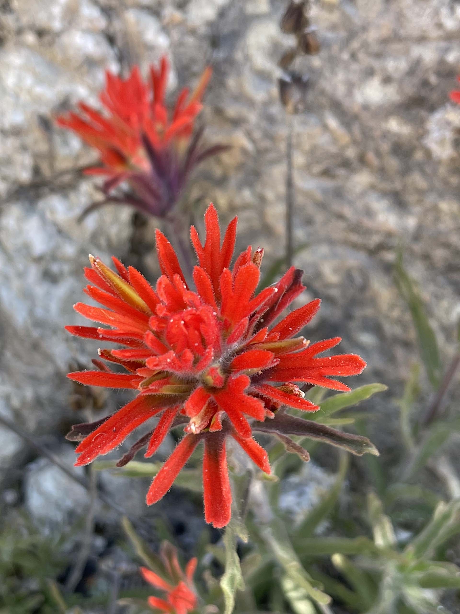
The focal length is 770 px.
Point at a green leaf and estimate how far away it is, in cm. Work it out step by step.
Location: (419, 324)
Opposite edges: (399, 254), (438, 385)
Apparent size = sqrt((438 - 399)^2 + (385 - 254)^2) = 137 px
Physical size: about 3.7 cm
Depth = focal length * physical size / apparent size = 770 * 3.7 / 137 = 20.8 cm
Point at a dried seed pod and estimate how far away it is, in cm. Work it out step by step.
Location: (294, 92)
Opposite edges: (293, 72), (294, 113)
Apparent size = sqrt((294 - 293)^2 + (113 - 72)^2) = 41 px
Physical size: about 1.0 cm
Depth = focal length * physical size / apparent size = 770 * 1.0 / 41 = 18.8 cm
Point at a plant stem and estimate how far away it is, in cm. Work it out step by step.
Location: (289, 193)
Opposite edges: (289, 115), (289, 266)
Apparent size = 266 - 115 = 151 px
Physical size: about 4.0 cm
Depth = focal length * physical size / apparent size = 770 * 4.0 / 151 = 20.4 cm
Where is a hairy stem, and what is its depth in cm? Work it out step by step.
Location: (181, 245)
Opposite edges: (173, 216), (191, 280)
Apparent size = sqrt((191 - 173)^2 + (280 - 216)^2) = 66 px
Physical size: about 1.8 cm
Depth = focal length * physical size / apparent size = 770 * 1.8 / 66 = 21.0 cm
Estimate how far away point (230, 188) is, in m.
0.24
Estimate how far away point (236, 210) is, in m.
0.24
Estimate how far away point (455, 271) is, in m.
0.21
